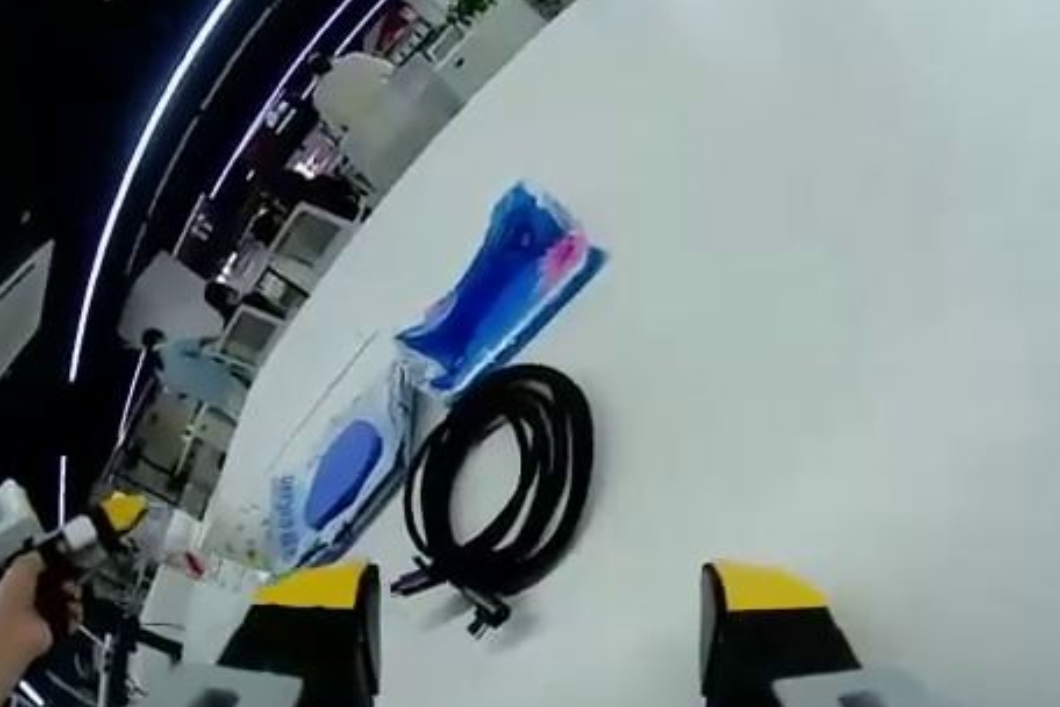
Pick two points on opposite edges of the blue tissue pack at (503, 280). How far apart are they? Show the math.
Actual size ~ 13.3 cm
Edges: (416, 368), (569, 215)
Size in the image = sqrt((569 - 416)**2 + (368 - 215)**2) = 216 px
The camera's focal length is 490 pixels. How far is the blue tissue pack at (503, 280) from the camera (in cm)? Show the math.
Depth = focal length * actual size / size in the image = 490 * 13.3 / 216 = 30.2 cm
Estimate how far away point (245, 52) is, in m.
4.100
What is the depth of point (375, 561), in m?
0.268
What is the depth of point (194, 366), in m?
3.189
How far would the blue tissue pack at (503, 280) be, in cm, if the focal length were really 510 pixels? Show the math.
Depth = focal length * actual size / size in the image = 510 * 13.3 / 216 = 31.4 cm
